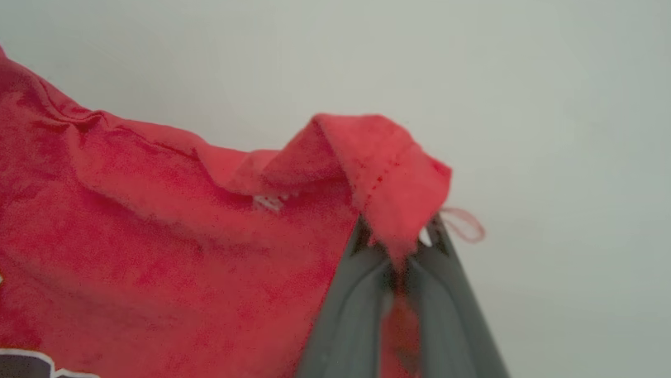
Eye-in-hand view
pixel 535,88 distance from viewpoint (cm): 32.0
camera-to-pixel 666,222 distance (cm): 30.8
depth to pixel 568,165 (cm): 32.5
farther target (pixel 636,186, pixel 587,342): pixel 587,342
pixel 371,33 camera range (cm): 36.0
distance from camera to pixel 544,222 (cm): 34.6
